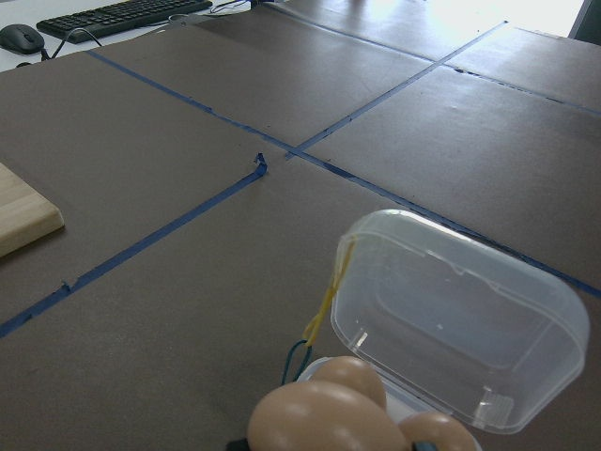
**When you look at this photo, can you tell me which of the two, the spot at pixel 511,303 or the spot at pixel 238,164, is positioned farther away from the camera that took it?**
the spot at pixel 238,164

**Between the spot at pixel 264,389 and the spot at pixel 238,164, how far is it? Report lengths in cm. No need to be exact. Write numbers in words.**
twenty-five centimetres

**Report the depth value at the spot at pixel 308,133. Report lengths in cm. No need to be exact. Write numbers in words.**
fifty-two centimetres

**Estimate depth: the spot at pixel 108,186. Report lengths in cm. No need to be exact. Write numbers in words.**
forty-one centimetres

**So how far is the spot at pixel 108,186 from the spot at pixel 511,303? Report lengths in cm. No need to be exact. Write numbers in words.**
thirty-six centimetres

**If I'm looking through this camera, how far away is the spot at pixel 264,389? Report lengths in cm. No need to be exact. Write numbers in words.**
twenty-seven centimetres

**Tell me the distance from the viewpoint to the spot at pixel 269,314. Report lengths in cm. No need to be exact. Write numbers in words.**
thirty-one centimetres

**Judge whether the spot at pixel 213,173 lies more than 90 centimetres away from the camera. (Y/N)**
N

